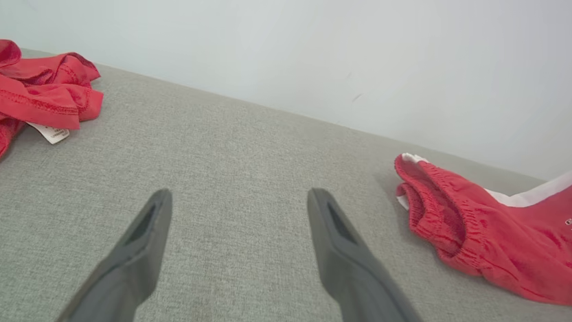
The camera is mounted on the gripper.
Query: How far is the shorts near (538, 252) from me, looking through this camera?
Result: about 0.285 metres
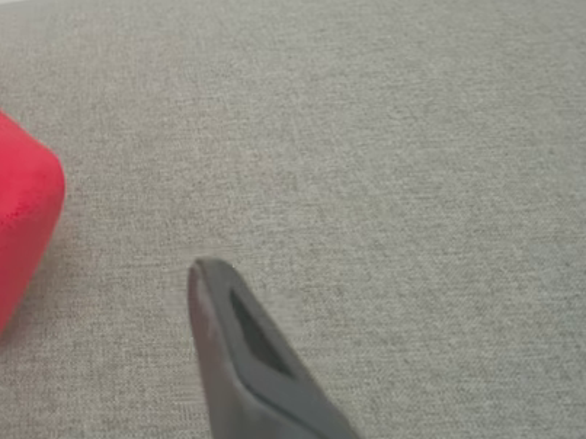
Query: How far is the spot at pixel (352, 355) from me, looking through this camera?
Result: about 0.206 metres
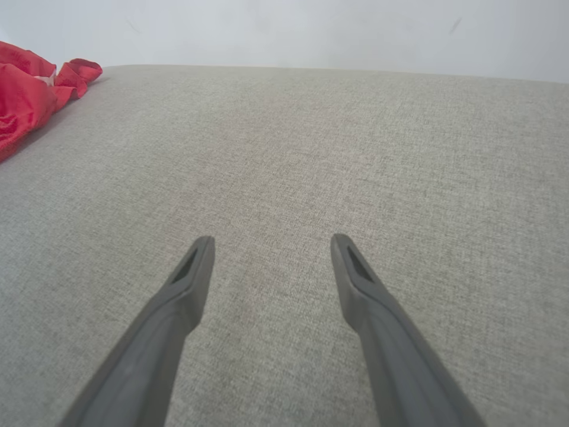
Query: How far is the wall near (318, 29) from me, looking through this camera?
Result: about 0.442 metres
